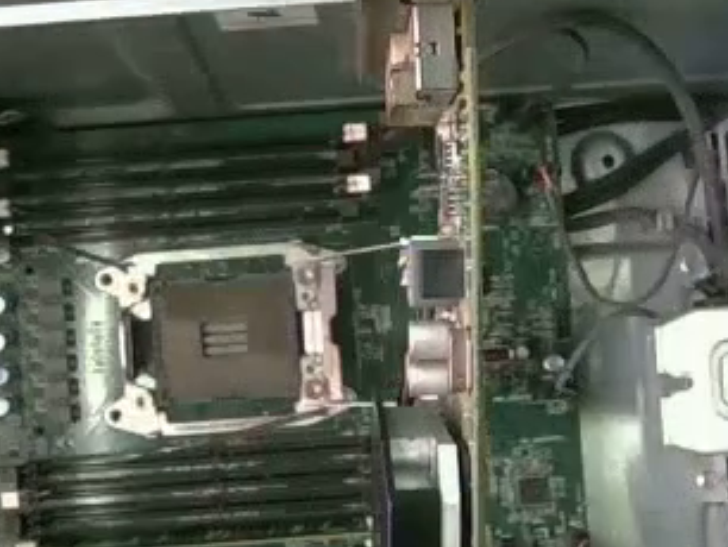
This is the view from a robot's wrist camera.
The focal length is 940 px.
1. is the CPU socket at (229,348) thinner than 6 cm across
No
